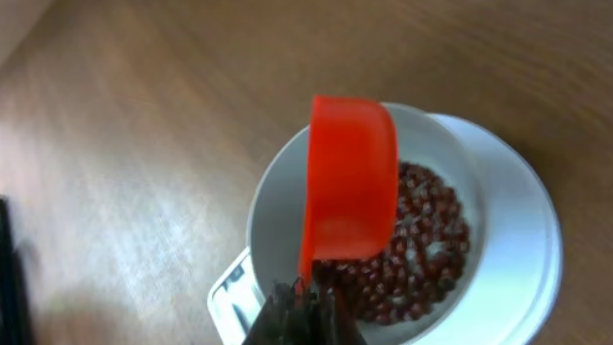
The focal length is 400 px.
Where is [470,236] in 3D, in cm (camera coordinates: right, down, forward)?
(8.1, 3.1, 19.8)

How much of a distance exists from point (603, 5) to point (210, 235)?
33.2 cm

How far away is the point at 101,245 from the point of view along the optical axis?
422mm

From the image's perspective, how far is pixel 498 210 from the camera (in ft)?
0.657

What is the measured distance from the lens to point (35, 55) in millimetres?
714

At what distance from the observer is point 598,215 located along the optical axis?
213mm

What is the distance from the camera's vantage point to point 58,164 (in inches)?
20.77

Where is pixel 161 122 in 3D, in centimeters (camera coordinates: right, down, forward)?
(-15.9, -5.6, 44.4)

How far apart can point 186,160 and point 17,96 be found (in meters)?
0.485

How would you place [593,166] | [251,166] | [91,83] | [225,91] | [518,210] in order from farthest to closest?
1. [91,83]
2. [225,91]
3. [251,166]
4. [593,166]
5. [518,210]

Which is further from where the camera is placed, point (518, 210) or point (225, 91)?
point (225, 91)

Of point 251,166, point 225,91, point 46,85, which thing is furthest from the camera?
point 46,85

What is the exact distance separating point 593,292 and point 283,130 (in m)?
0.241

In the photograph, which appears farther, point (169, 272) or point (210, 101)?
point (210, 101)

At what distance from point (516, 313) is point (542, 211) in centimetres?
5.0

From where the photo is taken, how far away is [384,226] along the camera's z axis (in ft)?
0.353

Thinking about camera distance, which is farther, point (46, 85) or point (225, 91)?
point (46, 85)

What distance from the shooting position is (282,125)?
1.152 feet

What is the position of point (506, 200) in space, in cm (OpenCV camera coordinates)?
(10.0, 1.4, 20.0)

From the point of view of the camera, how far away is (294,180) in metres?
0.234

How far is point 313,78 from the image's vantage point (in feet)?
1.153

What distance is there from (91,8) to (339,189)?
72.3cm

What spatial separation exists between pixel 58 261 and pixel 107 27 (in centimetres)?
35.1
